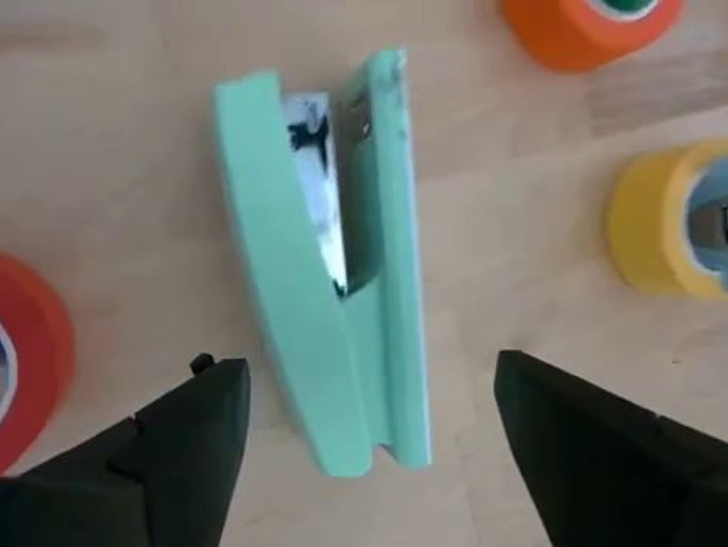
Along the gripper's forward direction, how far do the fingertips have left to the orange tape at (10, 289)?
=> 16 mm
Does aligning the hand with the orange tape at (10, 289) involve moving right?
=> no
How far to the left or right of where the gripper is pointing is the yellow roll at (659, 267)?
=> right: 116 mm
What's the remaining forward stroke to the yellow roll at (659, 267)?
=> 84 mm
